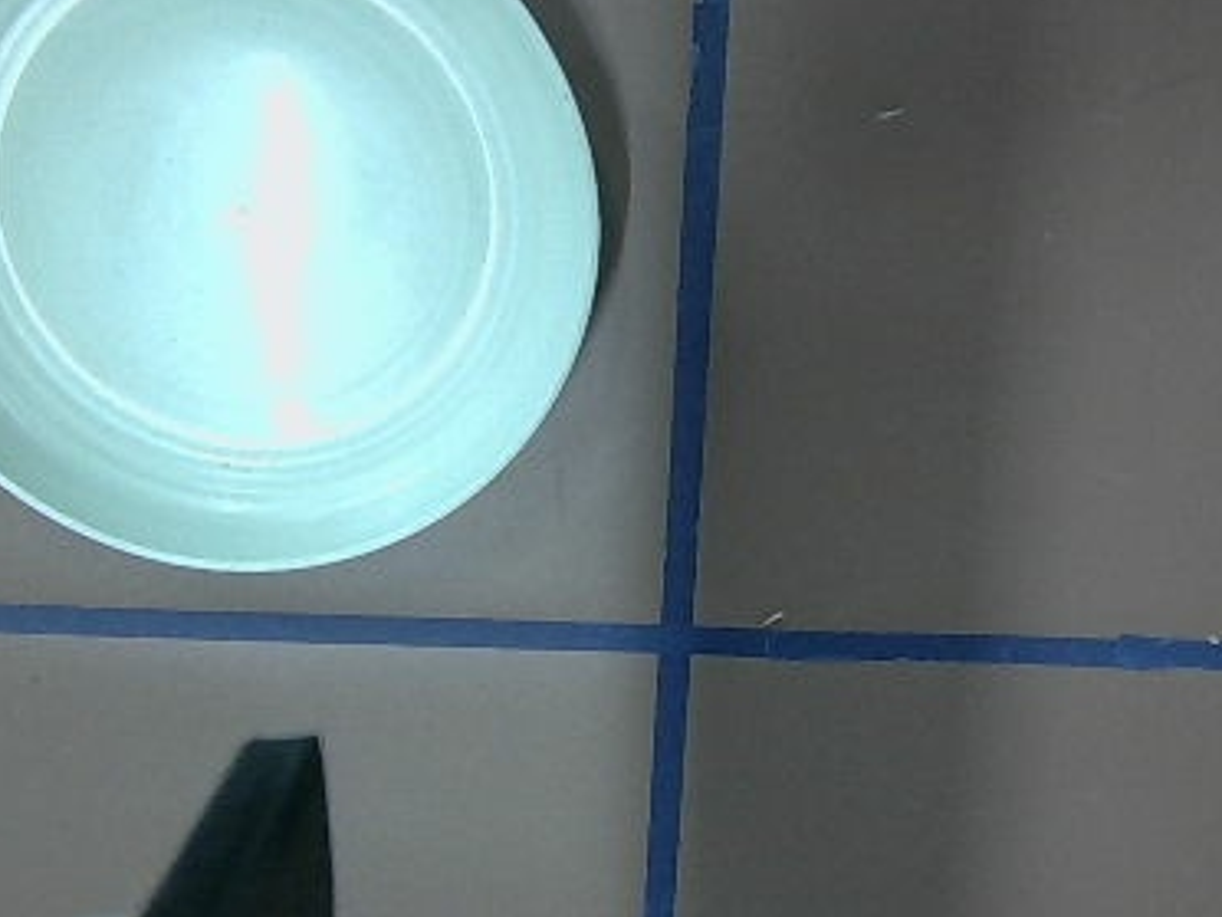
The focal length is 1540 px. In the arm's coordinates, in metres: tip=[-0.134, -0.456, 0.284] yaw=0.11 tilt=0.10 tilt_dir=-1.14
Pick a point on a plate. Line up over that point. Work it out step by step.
Plate: pixel (225, 198)
Going straight down, the gripper lands at: (707, 225)
Gap right in the picture ≈ -0.133 m
Gap up in the picture ≈ 0.011 m
Picture right, in the arm's axes = (cos(yaw), sin(yaw)) = (cos(0.11), sin(0.11)) = (0.994, 0.110)
Picture up, in the arm's axes = (-sin(yaw), cos(yaw)) = (-0.110, 0.994)
Move = gap right × picture right + gap up × picture up = -0.133 × (0.994, 0.110) + 0.011 × (-0.110, 0.994) = (-0.133, -0.004) m
Target = tip + move = (-0.134, -0.456) + (-0.133, -0.004) = (-0.267, -0.460) m
Distance to move = √((-0.133)² + (-0.004)²) = 0.133 m
Lined up before moving (within 0.02 m)? 0.133 ≥ 0.02, so no
